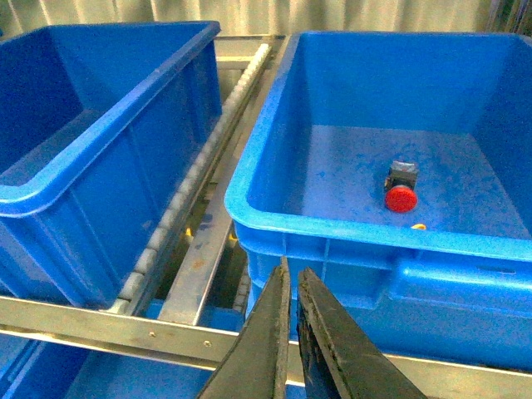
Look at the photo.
Operator: open gripper how much for the red-capped push-button? Measure in mm.
Robot: ~39 mm
Operator: How far does the camera sit from the red-capped push-button? Measure in mm.
Robot: ~433 mm
